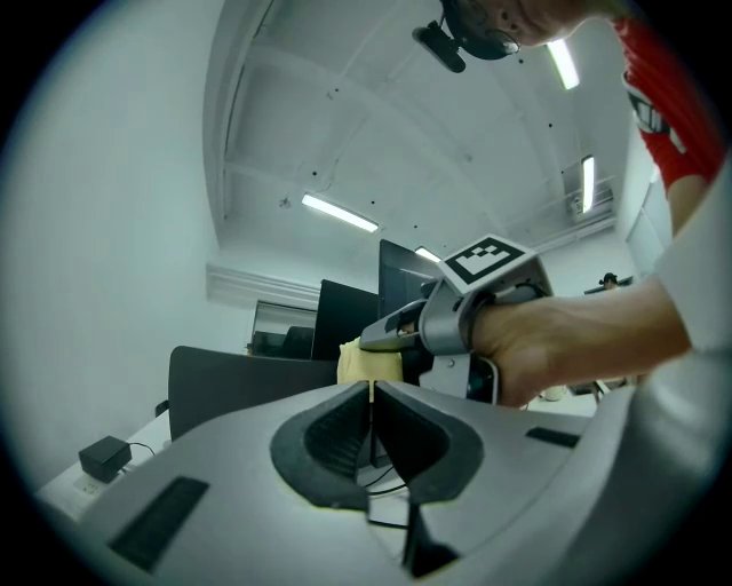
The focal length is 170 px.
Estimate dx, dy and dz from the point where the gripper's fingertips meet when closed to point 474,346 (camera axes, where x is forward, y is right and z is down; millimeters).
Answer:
(-9, 63, -18)

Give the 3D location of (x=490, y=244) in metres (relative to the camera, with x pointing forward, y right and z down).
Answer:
(0.126, 0.105, -0.041)

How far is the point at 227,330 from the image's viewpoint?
2.444 meters

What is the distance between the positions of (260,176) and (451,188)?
3.044 metres

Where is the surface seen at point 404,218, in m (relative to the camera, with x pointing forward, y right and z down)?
(3.201, 0.724, -1.469)

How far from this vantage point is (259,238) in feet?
9.764

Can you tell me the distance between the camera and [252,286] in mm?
2816

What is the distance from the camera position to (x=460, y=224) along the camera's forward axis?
127.44 inches

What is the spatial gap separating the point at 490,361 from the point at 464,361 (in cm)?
1.7

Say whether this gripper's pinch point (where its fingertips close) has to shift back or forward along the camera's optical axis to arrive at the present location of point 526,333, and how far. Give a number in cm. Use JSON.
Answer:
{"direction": "back", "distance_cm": 2.9}

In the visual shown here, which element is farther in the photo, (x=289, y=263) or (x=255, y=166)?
(x=289, y=263)

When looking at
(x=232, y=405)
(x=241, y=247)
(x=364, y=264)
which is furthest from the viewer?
(x=364, y=264)

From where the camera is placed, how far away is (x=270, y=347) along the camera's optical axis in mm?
2637

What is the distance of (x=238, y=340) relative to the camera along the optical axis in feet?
8.271

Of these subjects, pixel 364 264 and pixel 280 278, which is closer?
pixel 280 278

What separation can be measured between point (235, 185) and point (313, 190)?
1416 millimetres

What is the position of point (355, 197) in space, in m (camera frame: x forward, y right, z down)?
(2.766, -0.215, -1.653)

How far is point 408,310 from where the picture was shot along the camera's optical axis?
0.160 metres

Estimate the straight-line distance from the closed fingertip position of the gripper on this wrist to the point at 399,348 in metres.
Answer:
0.057

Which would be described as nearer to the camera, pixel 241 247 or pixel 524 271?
pixel 524 271

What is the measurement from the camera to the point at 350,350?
198mm

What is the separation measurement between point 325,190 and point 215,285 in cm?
253.2

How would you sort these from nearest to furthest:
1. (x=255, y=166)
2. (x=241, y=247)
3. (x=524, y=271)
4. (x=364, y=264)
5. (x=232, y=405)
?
1. (x=524, y=271)
2. (x=232, y=405)
3. (x=255, y=166)
4. (x=241, y=247)
5. (x=364, y=264)

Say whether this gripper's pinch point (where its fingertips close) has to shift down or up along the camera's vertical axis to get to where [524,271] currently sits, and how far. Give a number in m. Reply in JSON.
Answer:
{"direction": "up", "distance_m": 0.067}

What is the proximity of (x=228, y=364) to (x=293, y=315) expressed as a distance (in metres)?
3.359

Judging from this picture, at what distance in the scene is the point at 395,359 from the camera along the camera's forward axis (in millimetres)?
177

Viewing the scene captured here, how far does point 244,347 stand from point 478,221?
5.086m
